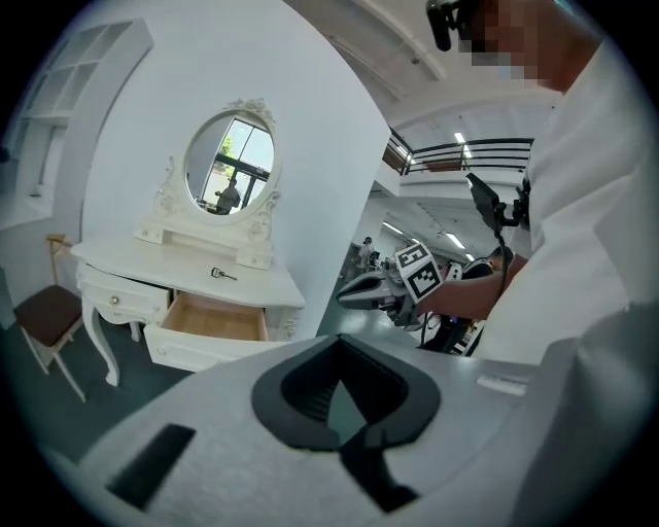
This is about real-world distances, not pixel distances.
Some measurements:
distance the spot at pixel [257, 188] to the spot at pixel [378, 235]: 4.53 m
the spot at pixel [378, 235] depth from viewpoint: 4.90 m
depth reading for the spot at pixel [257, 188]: 0.81 m
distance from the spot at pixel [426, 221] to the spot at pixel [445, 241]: 1.06 m
